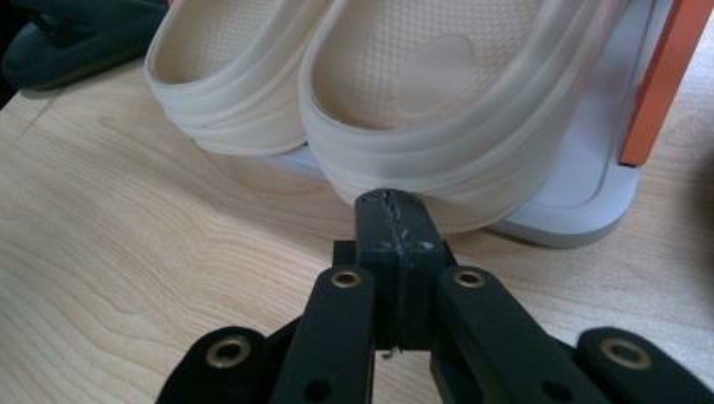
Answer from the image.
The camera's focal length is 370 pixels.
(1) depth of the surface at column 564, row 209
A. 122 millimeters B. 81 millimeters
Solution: A
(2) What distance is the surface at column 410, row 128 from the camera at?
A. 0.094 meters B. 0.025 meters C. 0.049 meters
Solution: A
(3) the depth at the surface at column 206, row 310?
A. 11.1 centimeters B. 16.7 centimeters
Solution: B
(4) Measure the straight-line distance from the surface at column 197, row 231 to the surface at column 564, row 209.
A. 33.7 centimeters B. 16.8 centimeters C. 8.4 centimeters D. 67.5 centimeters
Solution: B
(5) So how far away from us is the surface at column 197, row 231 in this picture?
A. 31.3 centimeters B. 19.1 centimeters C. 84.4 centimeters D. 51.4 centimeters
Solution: B
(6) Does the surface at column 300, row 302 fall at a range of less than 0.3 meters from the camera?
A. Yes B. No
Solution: A
